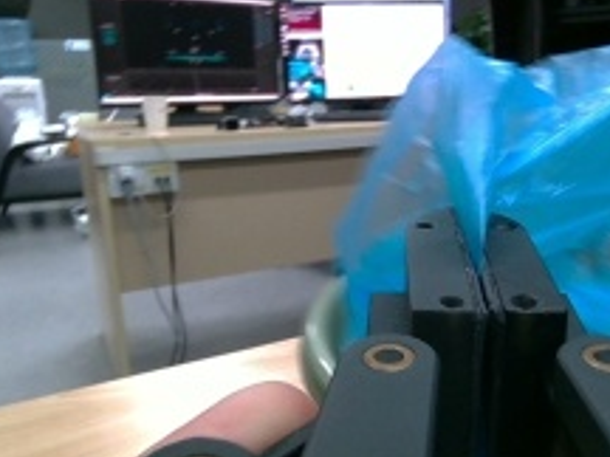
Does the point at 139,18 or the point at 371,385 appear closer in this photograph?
the point at 371,385

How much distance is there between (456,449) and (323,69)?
2.27 metres

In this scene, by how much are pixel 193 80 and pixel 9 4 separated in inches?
132.34

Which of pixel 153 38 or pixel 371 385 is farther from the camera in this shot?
pixel 153 38

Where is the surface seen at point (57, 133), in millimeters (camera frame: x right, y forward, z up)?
(-1466, 3986, 573)

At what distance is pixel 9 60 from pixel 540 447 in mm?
5133

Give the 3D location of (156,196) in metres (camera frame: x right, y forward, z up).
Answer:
(-0.382, 1.705, 0.086)

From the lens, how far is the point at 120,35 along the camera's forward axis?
1976 millimetres

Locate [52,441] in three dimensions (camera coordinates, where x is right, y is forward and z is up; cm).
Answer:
(-19.2, 51.1, -16.5)

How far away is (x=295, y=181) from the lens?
186.3 cm

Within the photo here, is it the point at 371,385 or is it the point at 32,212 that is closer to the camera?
the point at 371,385

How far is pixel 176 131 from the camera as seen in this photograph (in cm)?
185.1

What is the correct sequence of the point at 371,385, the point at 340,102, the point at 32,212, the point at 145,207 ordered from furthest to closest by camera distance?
the point at 32,212 → the point at 340,102 → the point at 145,207 → the point at 371,385

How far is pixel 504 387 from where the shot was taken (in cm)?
8.0

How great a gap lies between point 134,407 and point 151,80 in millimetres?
1654

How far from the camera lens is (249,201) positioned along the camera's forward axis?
1819mm

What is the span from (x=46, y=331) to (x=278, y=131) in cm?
117.9

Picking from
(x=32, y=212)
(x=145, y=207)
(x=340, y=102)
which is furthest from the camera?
(x=32, y=212)

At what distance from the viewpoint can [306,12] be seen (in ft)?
7.31

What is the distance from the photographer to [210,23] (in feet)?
6.92

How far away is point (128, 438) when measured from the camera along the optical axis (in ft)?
1.66

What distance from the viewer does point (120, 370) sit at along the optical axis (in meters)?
1.85

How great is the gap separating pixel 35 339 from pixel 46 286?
1.888 ft
